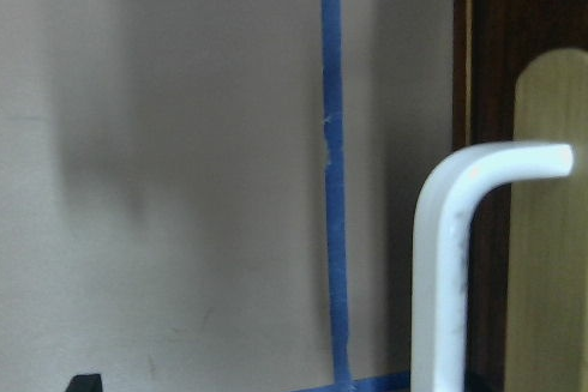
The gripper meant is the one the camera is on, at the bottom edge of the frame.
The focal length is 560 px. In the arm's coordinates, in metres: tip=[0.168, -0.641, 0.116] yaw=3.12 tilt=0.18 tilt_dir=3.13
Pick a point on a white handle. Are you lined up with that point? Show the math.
White handle: at (438, 289)
Where the gripper would land: (210, 273)
Offset right in the picture ≈ 0.044 m
Offset up in the picture ≈ 0.029 m (measured in the arm's xy plane; from this camera angle, the point appears below the landing spot)
Picture right, in the arm's axes = (cos(yaw), sin(yaw)) = (cos(3.12), sin(3.12)) = (-1.000, 0.022)
Picture up, in the arm's axes = (-sin(yaw), cos(yaw)) = (-0.022, -1.000)
Move = offset right * picture right + offset up * picture up = 0.044 * (-1.000, 0.022) + 0.029 * (-0.022, -1.000) = (-0.045, -0.028) m
Goal = tip + move = (0.168, -0.641) + (-0.045, -0.028) = (0.123, -0.669) m
Distance to move = sqrt((-0.045)^2 + (-0.028)^2) = 0.053 m
Lined up (within 0.02 m)? 0.053 >= 0.02, so no
